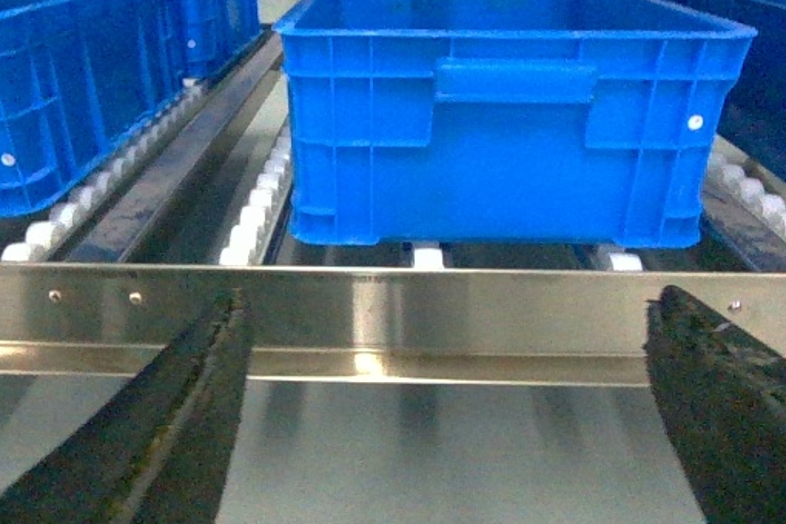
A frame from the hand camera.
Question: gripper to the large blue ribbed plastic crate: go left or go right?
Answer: Right.

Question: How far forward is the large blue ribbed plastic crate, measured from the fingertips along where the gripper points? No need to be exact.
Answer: 317mm.

